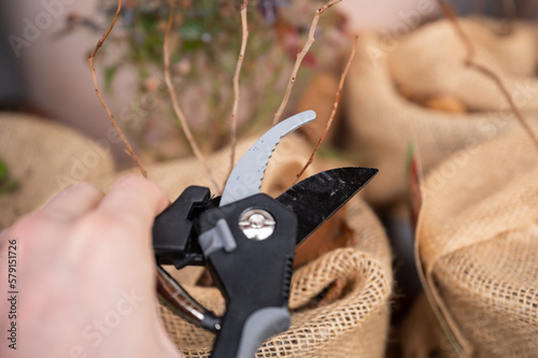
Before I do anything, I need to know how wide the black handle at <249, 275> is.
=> Best guess: 1.3 in.
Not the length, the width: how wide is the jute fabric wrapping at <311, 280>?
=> About 6.4 in.
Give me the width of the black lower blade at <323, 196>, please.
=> I'd put it at 0.8 in.
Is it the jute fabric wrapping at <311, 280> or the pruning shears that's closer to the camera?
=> The pruning shears, by the look of it.
